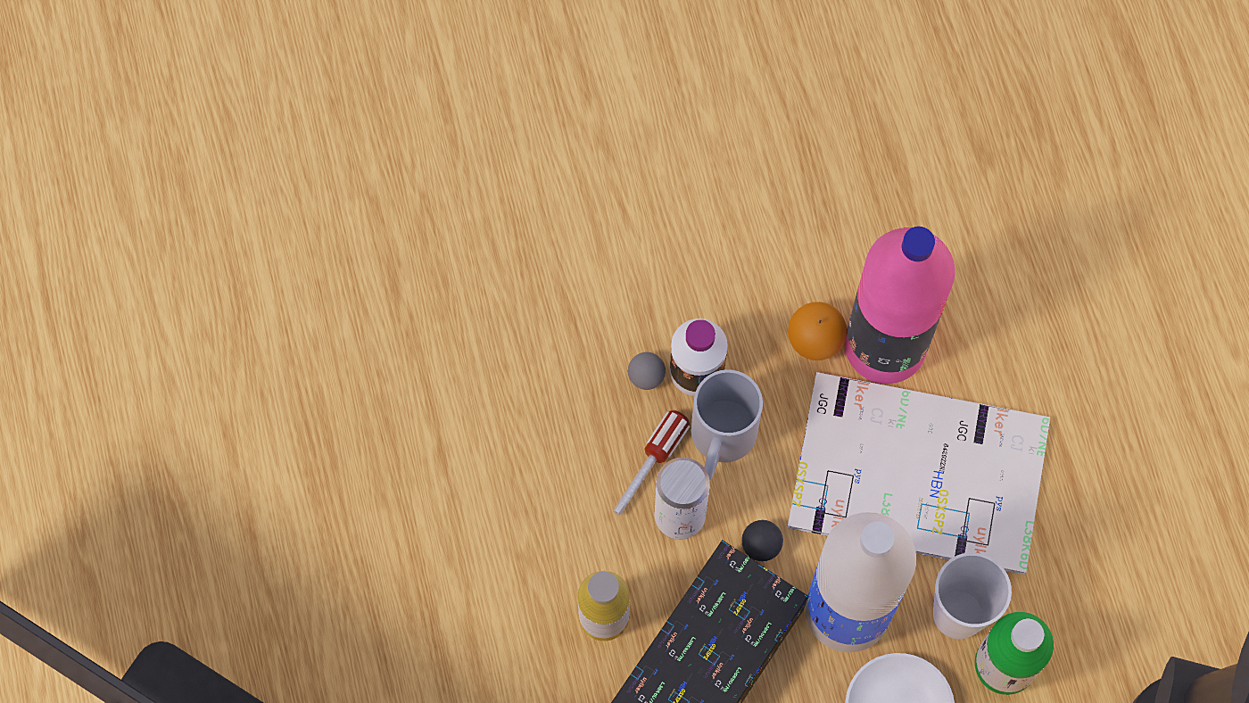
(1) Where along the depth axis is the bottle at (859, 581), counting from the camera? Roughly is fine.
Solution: About 2.3m.
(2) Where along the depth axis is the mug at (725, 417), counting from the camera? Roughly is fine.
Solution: About 2.6m.
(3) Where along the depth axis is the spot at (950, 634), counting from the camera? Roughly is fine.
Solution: About 2.5m.
